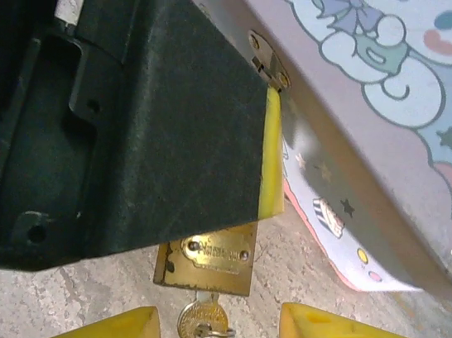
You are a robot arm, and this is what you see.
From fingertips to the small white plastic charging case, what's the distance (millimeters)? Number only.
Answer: Not visible.
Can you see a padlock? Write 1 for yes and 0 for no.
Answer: 1
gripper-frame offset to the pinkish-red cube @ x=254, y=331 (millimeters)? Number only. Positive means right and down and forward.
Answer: Not in the image.
